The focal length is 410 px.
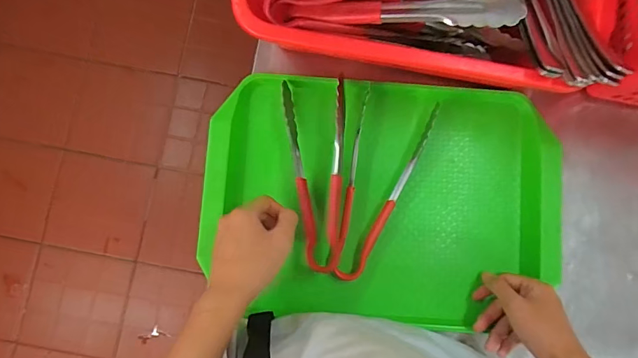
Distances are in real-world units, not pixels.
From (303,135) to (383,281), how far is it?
0.673 feet

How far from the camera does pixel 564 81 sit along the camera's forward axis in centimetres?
41.0

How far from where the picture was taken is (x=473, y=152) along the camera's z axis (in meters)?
0.513

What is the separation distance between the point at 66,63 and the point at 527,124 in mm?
1370

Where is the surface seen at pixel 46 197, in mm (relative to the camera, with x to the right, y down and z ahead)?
(-815, 55, 1232)

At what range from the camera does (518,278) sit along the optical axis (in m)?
0.480

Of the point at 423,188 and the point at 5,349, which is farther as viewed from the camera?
the point at 5,349

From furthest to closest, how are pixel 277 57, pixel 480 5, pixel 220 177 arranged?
pixel 277 57
pixel 220 177
pixel 480 5

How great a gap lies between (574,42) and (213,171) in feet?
1.381

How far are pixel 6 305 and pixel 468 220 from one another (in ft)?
4.366

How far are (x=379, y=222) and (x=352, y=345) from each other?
0.165 metres

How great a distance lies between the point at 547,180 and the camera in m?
0.491

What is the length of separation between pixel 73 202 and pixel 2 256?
24.4 cm

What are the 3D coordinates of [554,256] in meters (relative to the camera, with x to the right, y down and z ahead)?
(0.278, 0.092, 0.487)

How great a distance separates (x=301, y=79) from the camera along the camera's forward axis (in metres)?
0.508

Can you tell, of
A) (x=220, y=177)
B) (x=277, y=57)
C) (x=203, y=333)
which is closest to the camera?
(x=203, y=333)

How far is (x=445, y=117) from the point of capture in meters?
0.513

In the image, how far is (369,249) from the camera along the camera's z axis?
0.491m

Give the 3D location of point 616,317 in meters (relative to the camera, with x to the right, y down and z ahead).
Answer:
(0.366, 0.171, 0.507)

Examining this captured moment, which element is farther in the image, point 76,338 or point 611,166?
point 76,338

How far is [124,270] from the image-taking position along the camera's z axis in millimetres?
1239

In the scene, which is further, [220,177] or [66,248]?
[66,248]

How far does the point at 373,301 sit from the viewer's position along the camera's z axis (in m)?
0.501
